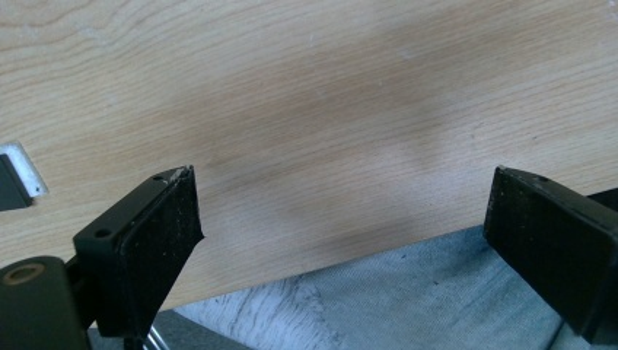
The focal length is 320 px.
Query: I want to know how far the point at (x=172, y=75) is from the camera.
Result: The depth is 0.101 m.
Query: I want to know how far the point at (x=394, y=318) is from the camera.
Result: The depth is 0.197 m.
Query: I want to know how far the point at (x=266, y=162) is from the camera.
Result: The depth is 0.113 m.
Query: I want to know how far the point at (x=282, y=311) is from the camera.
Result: The depth is 0.195 m.
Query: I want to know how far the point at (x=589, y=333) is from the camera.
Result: The depth is 0.062 m.
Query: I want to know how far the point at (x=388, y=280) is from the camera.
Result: The depth is 0.191 m.
